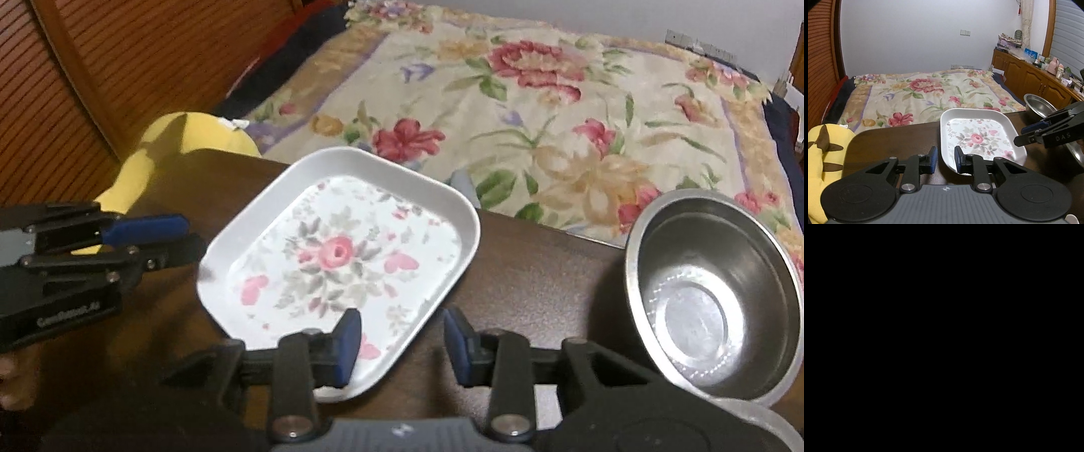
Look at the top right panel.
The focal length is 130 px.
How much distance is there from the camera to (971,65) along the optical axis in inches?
78.68

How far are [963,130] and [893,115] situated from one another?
52.4cm

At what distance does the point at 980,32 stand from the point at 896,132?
209.5cm

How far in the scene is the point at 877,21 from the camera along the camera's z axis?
3.734 ft

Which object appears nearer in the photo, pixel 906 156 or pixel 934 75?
pixel 906 156

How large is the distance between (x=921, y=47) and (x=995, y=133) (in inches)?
71.04

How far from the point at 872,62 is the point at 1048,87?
232.2 cm

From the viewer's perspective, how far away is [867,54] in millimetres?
1403

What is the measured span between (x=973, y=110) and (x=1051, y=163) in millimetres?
208

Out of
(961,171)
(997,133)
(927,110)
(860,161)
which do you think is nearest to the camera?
(961,171)

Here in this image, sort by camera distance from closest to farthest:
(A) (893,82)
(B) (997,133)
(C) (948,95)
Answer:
(B) (997,133) < (C) (948,95) < (A) (893,82)

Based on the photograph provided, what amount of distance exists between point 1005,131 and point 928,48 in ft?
5.932

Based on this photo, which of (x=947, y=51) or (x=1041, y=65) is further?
(x=947, y=51)

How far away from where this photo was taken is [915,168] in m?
0.080

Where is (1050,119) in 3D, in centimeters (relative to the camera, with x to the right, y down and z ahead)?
(17.6, -0.1, 16.8)

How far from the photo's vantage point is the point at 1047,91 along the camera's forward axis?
3.560ft

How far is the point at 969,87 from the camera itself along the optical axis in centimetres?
101.3

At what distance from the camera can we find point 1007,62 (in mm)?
1660

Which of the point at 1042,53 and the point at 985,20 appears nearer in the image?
the point at 1042,53

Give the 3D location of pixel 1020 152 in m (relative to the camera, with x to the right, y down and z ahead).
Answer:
(0.128, 0.056, 0.193)

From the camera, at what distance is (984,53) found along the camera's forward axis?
1.902 metres

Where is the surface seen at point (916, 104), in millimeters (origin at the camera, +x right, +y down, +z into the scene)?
(-181, -94, 746)

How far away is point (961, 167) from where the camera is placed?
102 mm
